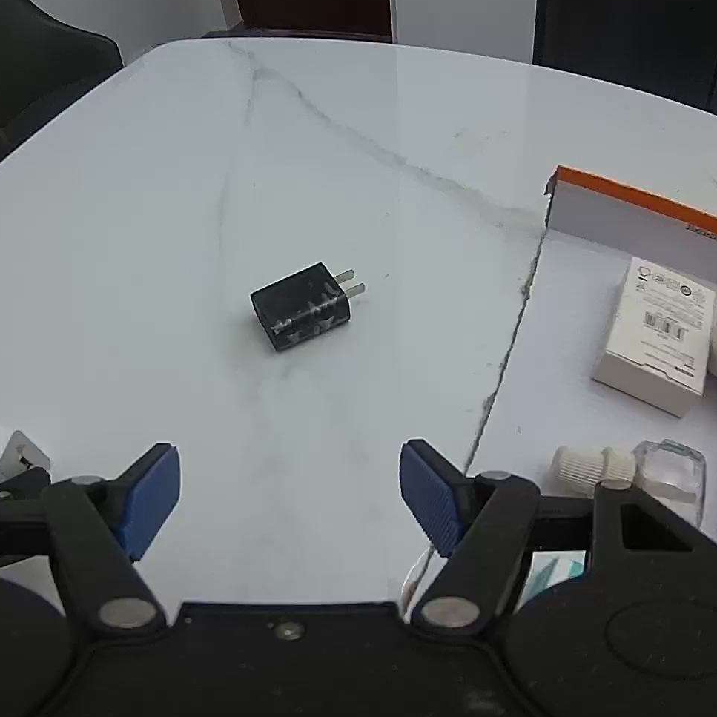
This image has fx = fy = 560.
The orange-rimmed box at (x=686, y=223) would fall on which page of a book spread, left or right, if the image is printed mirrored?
Left.
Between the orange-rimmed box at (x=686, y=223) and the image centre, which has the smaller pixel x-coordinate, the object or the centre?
The centre.
